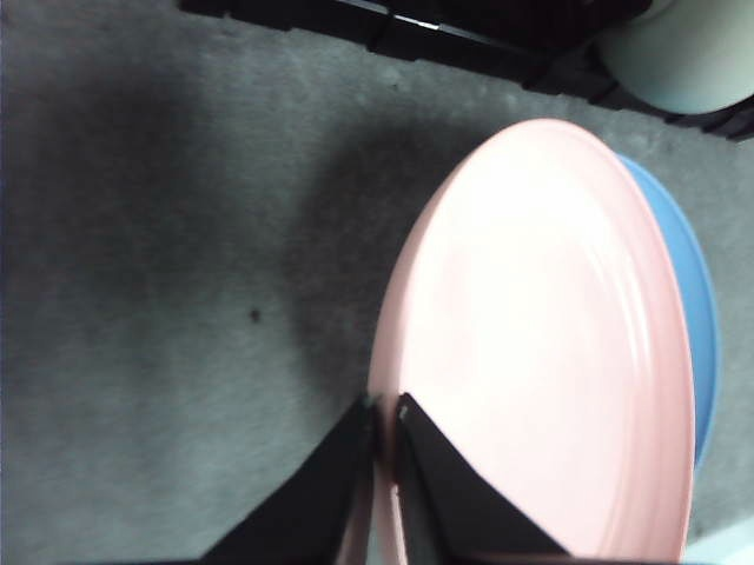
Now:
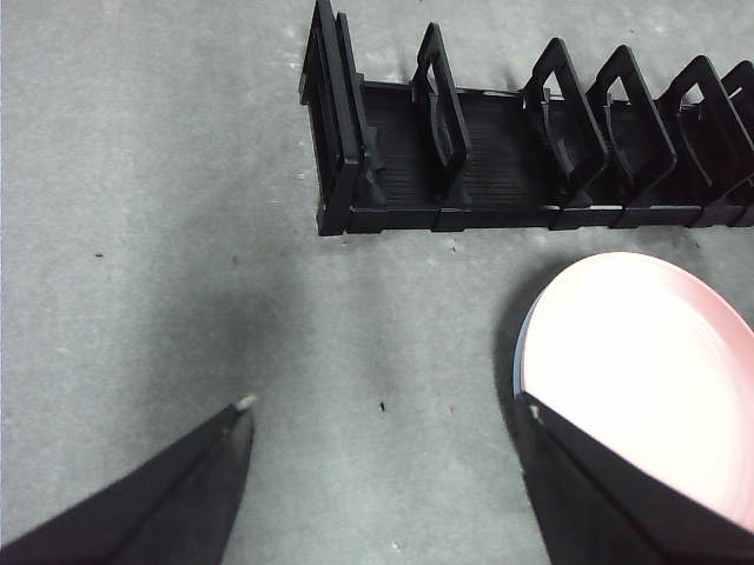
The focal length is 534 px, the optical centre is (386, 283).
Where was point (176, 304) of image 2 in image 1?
out of view
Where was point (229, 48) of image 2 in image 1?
out of view
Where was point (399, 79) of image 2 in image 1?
out of view
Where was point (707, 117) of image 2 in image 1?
out of view
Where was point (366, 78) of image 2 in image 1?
out of view
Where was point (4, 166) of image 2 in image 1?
out of view
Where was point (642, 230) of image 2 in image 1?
[623, 113]
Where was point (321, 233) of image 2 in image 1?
[183, 6]
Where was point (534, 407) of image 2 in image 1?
on the gripper
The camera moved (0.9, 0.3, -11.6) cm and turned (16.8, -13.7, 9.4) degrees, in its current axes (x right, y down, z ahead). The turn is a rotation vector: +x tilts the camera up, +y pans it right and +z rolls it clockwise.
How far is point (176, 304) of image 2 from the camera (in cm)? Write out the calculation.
In image 1: out of view, so can't triangulate
Depth ≈ 30.1 cm
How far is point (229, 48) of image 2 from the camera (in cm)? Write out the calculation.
In image 1: out of view, so can't triangulate
Depth ≈ 38.6 cm
